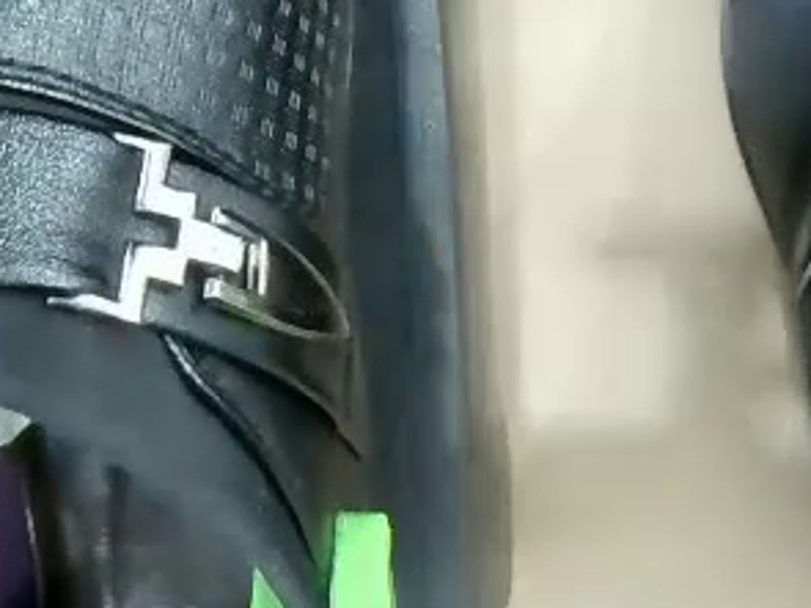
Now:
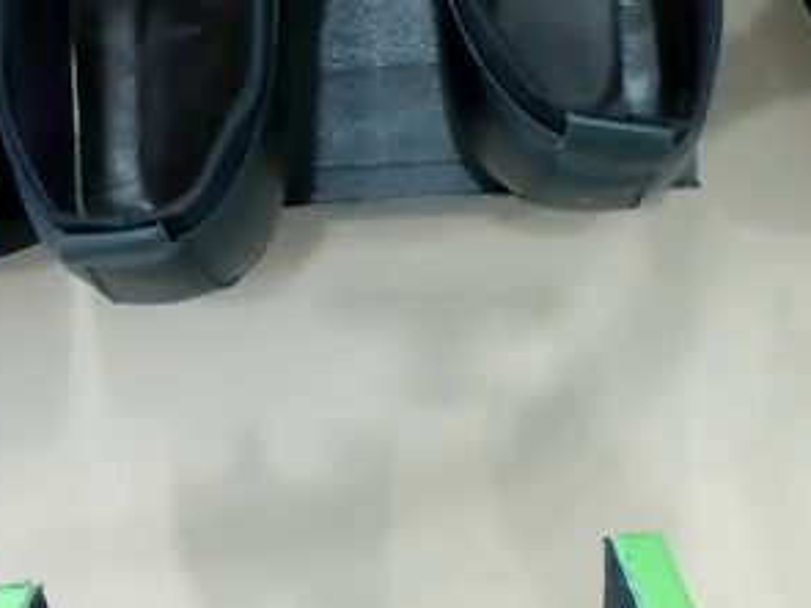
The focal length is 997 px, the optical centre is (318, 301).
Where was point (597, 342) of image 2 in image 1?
out of view
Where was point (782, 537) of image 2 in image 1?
out of view
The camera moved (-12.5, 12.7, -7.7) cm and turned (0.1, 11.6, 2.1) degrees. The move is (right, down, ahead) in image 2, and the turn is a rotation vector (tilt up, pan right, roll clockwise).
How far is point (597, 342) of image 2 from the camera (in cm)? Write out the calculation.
Same point in image 1: out of view, so can't triangulate
Depth ≈ 35.5 cm
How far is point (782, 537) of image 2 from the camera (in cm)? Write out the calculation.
Same point in image 1: out of view, so can't triangulate
Depth ≈ 34.0 cm
